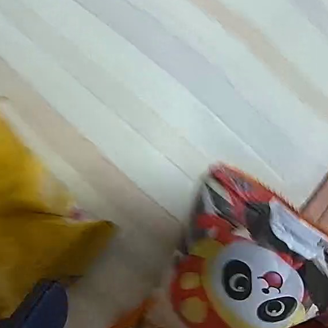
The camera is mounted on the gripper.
Looking at point <275, 308> and point <69, 274>, the one further back is point <69, 274>.
The range from the camera to the striped blanket at <150, 18> is 15.5 centimetres.
Seen from the camera, point <290, 99> lies at a depth of 15.2 centimetres.
